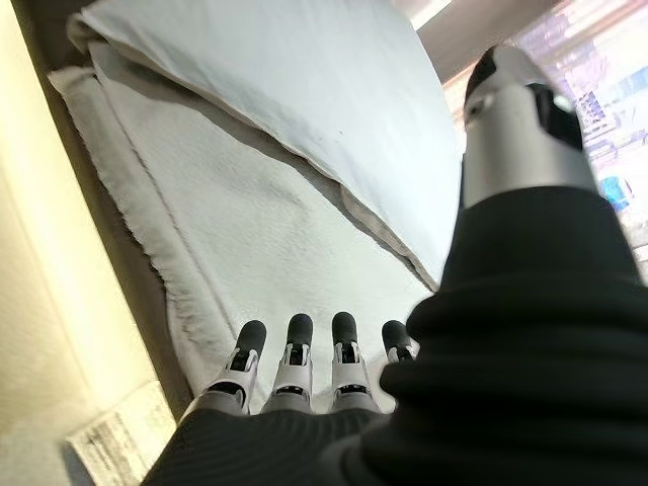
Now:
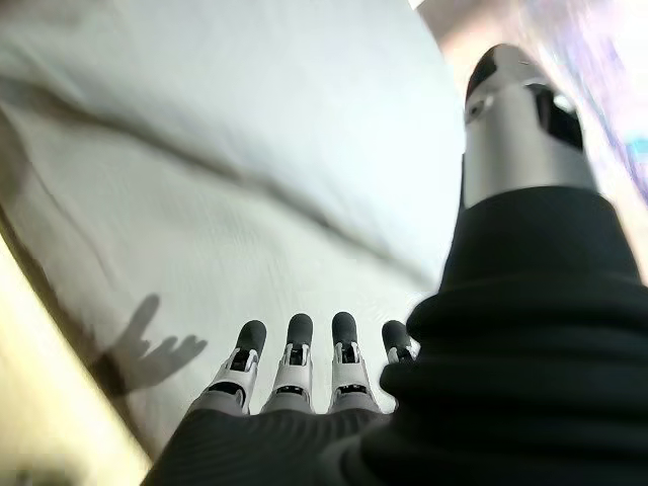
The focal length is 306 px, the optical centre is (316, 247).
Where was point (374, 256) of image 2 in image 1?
[375, 227]
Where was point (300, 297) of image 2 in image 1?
[316, 246]
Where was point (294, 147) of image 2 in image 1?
[325, 130]
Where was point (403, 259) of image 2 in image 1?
[398, 234]
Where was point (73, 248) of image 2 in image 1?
[147, 183]
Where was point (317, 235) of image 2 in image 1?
[334, 202]
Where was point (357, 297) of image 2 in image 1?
[360, 255]
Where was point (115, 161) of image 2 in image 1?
[188, 122]
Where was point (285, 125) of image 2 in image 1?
[320, 112]
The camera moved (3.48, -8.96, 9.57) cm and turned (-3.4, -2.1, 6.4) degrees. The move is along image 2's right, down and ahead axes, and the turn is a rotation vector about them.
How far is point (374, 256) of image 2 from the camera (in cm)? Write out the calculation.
Same point in image 1: (375, 227)
Lens distortion: small
Corrected for the turn = (375, 227) rotated by (3.4, 2.1, -6.4) degrees = (383, 201)
Parallax in y = 201 - 256 = -55 px
Pixels from centre = 201 - 247 = -46 px
Depth = (focal length * move down - pixels from centre * move ahead) / parallax = (306 * (-8.96) - (-46) * 9.57) / (-55) = (-2741.76 - (-440.22)) / (-55) = -2301.54 / (-55) = 41.8 cm
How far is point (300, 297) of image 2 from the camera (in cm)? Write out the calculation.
Same point in image 1: (316, 246)
Lens distortion: small
Corrected for the turn = (316, 246) rotated by (3.4, 2.1, -6.4) degrees = (326, 227)
Parallax in y = 227 - 297 = -70 px
Pixels from centre = 227 - 247 = -20 px
Depth = (focal length * move down - pixels from centre * move ahead) / parallax = (306 * (-8.96) - (-20) * 9.57) / (-70) = (-2741.76 - (-191.4)) / (-70) = -2550.36 / (-70) = 36.4 cm
